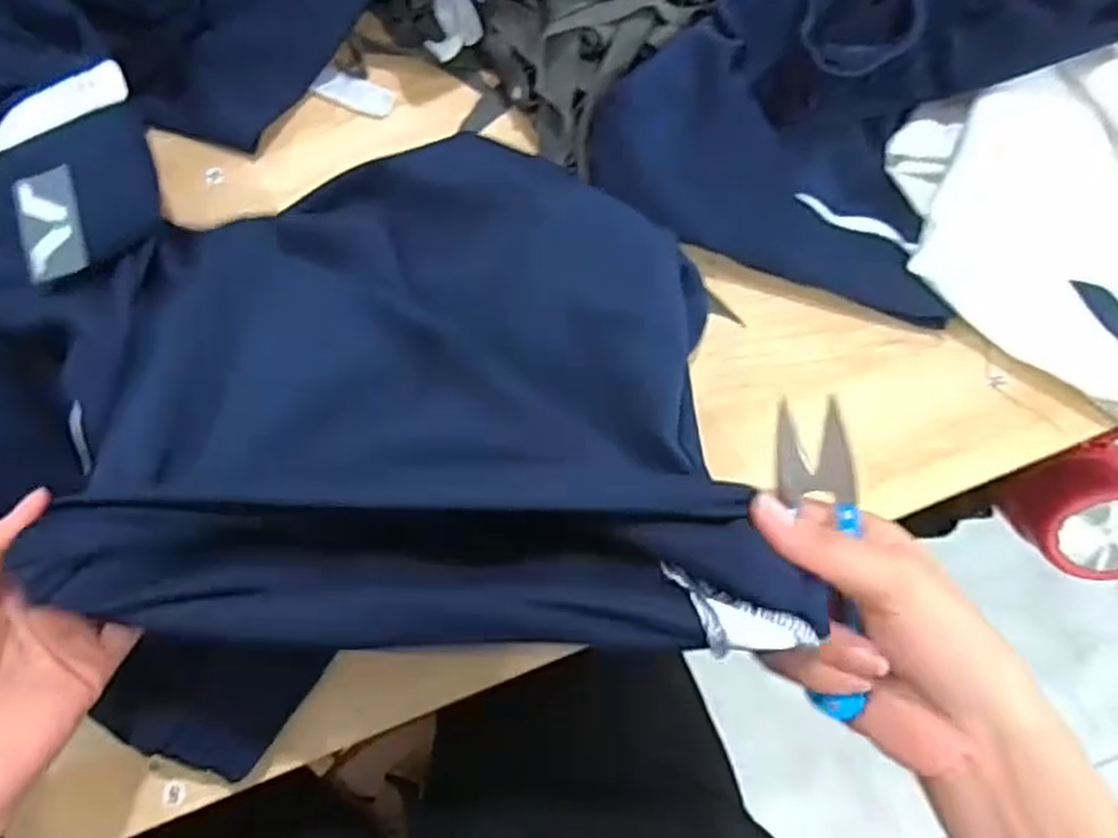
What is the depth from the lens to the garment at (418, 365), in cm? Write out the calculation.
Edges: (11, 571), (816, 581)
True size across the line of sight ≈ 39.4 cm
Size in pixels = √((816 - 11)² + (581 - 571)²) = 805 px
Focal length ≈ 750 px
Depth = focal length · true size / size in pixels = 750 · 39.4 / 805 = 36.7 cm
